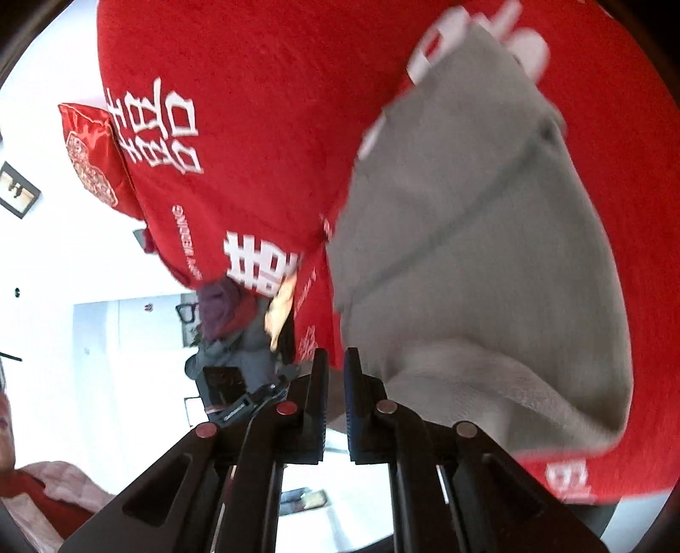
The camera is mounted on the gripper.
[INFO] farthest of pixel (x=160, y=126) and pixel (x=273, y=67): Pixel (x=160, y=126)
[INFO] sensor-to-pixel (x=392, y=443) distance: 6.9 centimetres
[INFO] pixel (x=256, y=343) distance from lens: 97.1 centimetres
